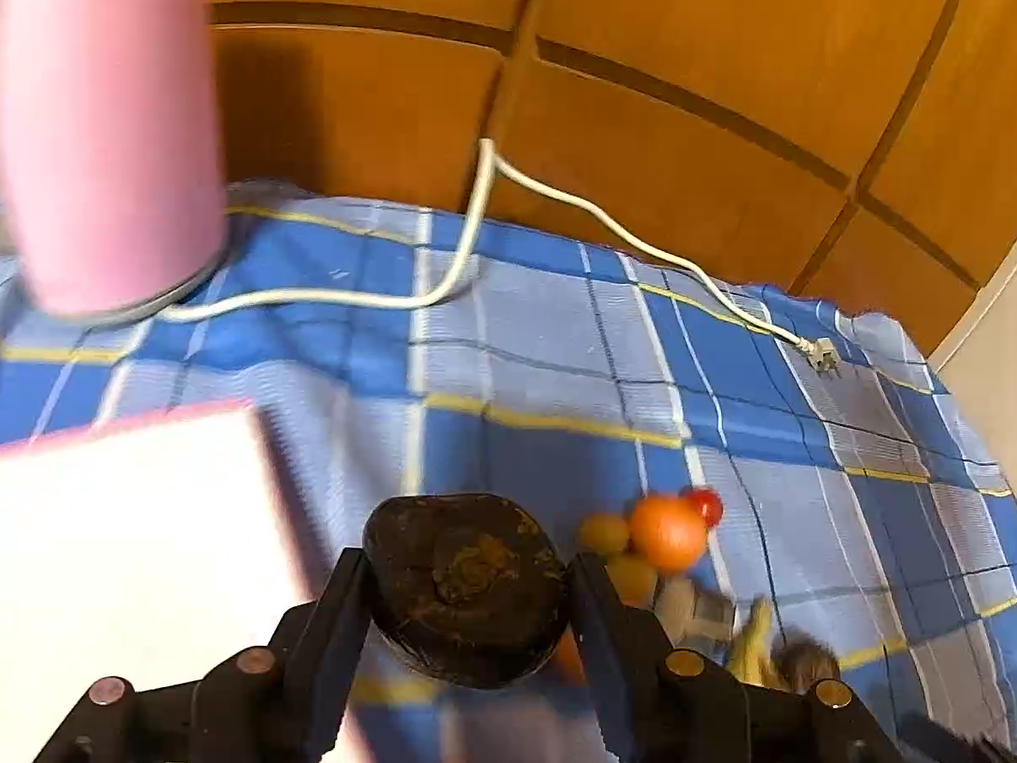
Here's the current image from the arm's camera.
To slide the pink kettle away from the centre of the photo, which side of it should I push, left or right? Right
To switch this shot from landscape to portrait, suppose you rotate it a quarter turn to the right, clockwise. Would the pink kettle then sit above or below the dark wrinkled fruit seen at (470, 577)? Above
Cropping away the lower part of the picture bit by bit, which of the dark wrinkled fruit seen at (470, 577) or the pink kettle is the last to remain? The pink kettle
After turning the picture upside down, would the dark wrinkled fruit seen at (470, 577) end up nearer the top edge than the pink kettle? Yes
